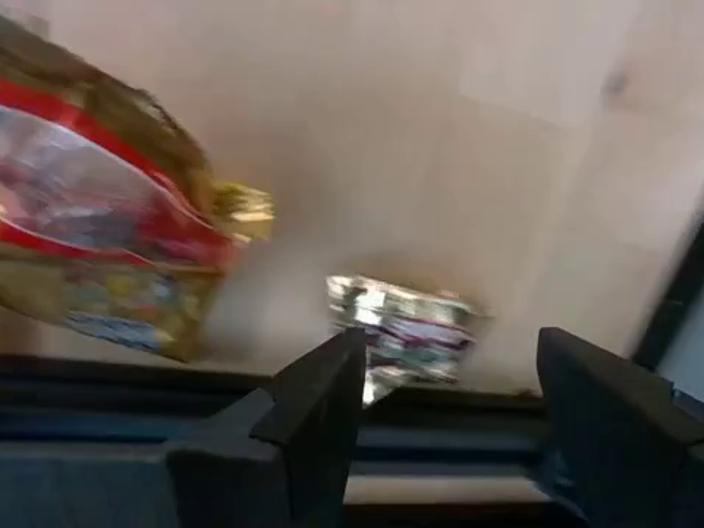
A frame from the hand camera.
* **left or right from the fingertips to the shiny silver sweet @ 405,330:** Left.
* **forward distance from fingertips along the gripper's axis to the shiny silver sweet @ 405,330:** 3.6 centimeters.
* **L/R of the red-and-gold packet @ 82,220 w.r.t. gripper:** Left.
